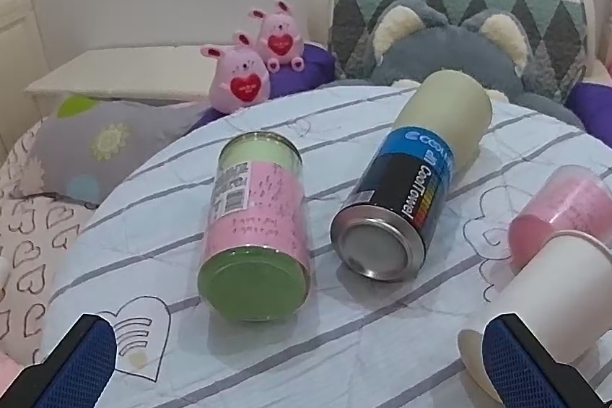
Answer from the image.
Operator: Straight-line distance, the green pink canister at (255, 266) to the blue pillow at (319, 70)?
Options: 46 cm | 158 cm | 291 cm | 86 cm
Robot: 86 cm
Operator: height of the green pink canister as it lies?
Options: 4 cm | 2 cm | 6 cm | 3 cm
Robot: 6 cm
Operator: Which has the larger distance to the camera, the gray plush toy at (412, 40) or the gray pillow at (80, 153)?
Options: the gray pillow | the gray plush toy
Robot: the gray pillow
